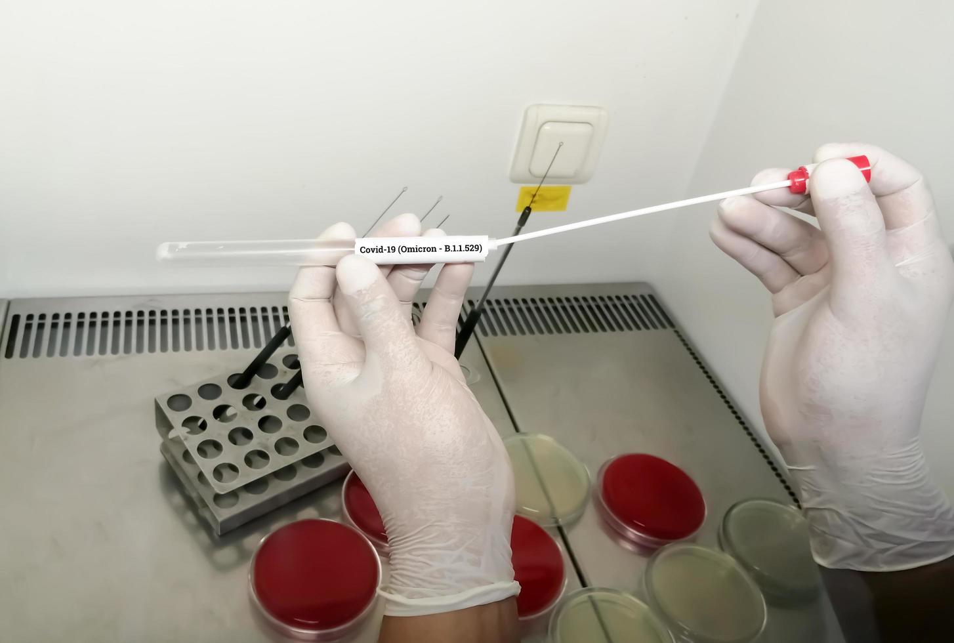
Checking: how far is the white latex glove at (x=407, y=424) from my camera right now? (Unit: millimeters) Leave out the unit.
514
The plastic test tube is how far from the camera? (Unit: millimeters) Leave out the unit.
527
What distance separates point (x=45, y=233) from the camera? (Unit: millimeters) Leave out the unit.
658
